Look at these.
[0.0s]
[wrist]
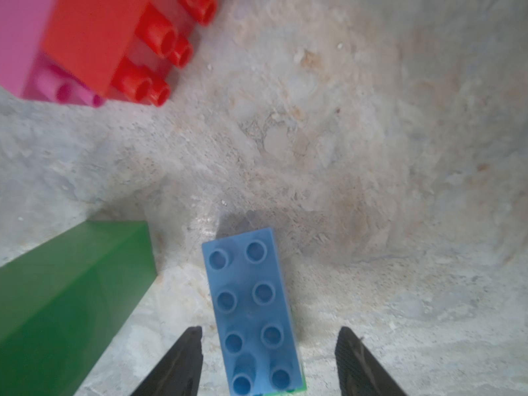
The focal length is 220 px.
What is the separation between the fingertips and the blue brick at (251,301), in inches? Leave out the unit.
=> 0.6
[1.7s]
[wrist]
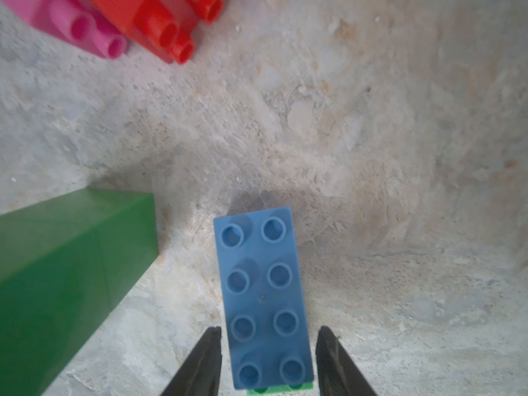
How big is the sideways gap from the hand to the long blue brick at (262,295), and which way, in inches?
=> 0.1 left
